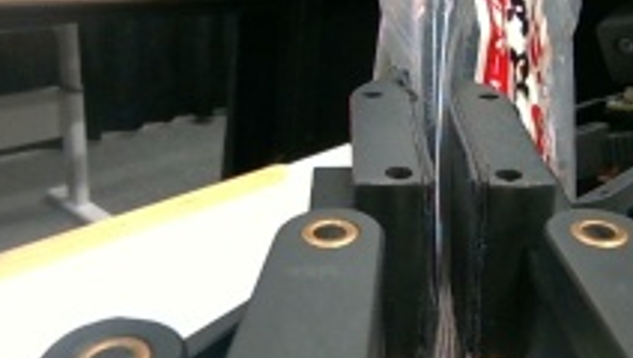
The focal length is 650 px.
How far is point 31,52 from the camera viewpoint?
7.183 feet

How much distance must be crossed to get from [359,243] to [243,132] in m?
1.68

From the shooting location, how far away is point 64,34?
1863mm

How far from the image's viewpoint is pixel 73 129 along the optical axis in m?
1.97

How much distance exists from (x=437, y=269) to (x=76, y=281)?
504 mm

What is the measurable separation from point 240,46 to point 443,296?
1.61 meters

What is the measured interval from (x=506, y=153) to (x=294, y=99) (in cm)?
152.5

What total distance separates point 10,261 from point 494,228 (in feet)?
1.86

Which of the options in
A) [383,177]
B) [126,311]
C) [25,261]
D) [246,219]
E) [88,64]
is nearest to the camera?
[383,177]

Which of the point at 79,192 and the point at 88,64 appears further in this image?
the point at 88,64

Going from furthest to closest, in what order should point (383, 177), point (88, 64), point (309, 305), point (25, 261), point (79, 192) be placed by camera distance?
point (88, 64) > point (79, 192) > point (25, 261) > point (383, 177) > point (309, 305)

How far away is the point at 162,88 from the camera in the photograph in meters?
2.71

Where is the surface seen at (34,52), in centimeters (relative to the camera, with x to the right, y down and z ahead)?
(-91.1, -41.5, 219.9)

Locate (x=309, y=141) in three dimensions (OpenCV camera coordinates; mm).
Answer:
(-14, -94, 1641)

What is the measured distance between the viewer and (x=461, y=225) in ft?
0.30

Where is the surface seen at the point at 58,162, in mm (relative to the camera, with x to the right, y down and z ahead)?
(-910, -60, 2407)

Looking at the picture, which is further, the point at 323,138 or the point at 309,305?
the point at 323,138

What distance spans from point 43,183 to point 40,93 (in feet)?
1.41

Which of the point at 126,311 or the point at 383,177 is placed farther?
the point at 126,311

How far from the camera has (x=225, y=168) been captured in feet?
5.94

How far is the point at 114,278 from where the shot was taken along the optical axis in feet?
1.82

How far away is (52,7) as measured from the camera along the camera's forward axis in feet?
4.26

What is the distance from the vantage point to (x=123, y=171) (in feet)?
7.82
